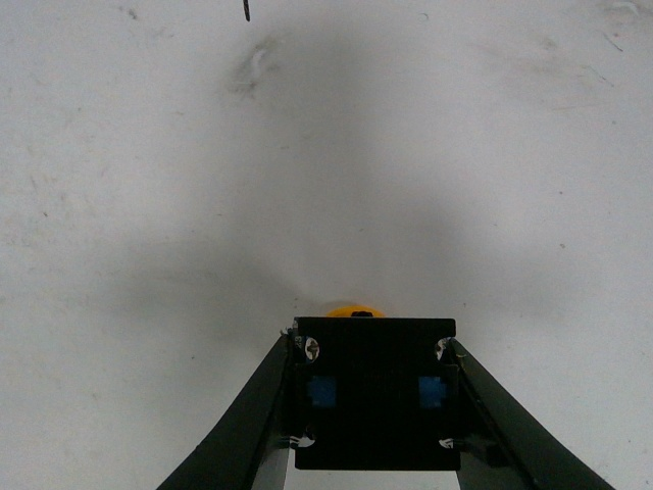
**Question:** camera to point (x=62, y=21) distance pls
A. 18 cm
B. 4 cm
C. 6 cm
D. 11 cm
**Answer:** A

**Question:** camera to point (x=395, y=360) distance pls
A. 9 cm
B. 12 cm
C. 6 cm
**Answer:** A

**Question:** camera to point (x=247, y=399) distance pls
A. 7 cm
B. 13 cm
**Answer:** A

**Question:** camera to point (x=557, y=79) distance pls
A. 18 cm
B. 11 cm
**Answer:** A

